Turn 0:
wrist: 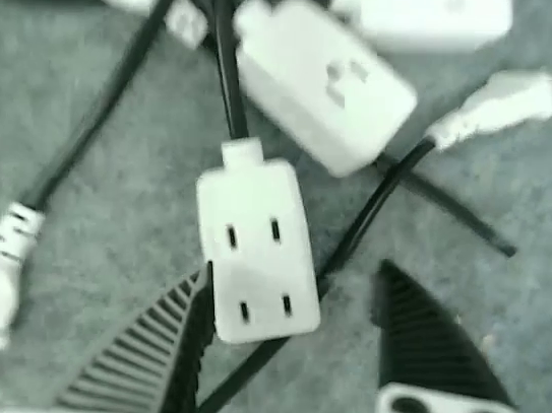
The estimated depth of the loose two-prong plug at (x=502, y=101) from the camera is 0.145 meters.
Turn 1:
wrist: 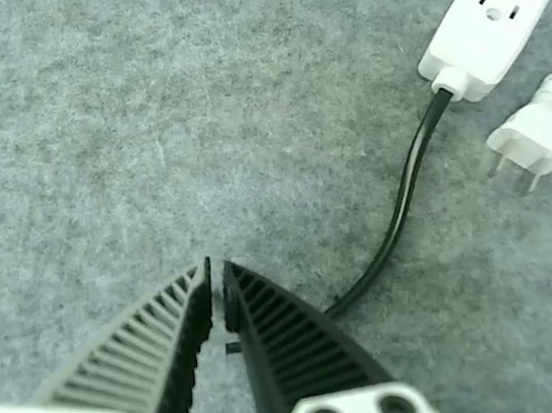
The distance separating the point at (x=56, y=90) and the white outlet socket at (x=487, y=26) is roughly 0.165 meters.
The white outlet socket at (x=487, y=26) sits 0.167 meters from the camera.
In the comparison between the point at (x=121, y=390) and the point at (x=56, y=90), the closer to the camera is the point at (x=121, y=390).
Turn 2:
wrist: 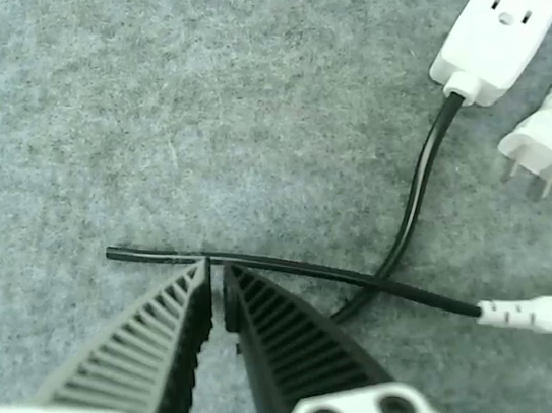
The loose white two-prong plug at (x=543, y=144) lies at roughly 0.163 meters from the camera.
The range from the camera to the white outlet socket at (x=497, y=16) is 0.169 meters.
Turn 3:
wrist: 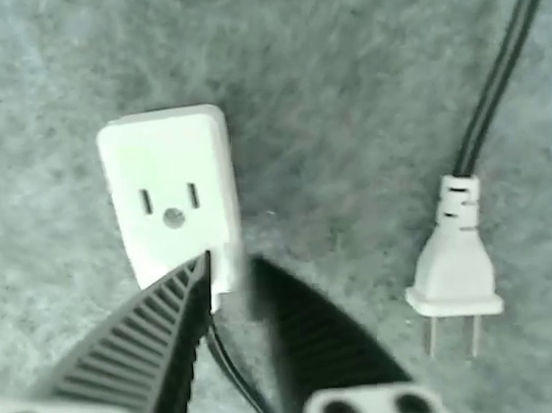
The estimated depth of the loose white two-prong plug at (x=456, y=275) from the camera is 0.128 meters.
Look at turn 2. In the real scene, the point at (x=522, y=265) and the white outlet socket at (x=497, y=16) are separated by 0.090 meters, point to point.
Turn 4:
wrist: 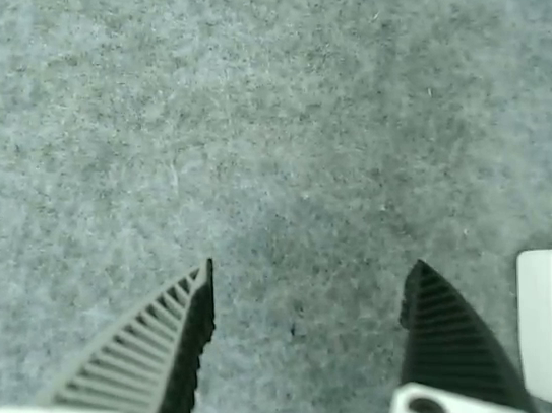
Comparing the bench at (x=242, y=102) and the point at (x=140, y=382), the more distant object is the bench at (x=242, y=102).
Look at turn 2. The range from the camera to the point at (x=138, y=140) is 0.177 meters.
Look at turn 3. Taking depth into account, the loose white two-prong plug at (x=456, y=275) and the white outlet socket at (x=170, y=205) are 0.080 meters apart.
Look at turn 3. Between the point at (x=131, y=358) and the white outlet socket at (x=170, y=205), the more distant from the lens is the white outlet socket at (x=170, y=205).
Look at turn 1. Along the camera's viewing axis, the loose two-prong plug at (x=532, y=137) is 0.161 meters out.
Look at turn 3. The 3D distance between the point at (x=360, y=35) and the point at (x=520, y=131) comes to 0.051 meters.
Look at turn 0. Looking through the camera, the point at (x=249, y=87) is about 0.136 meters away.
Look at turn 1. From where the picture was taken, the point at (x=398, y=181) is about 0.171 meters away.
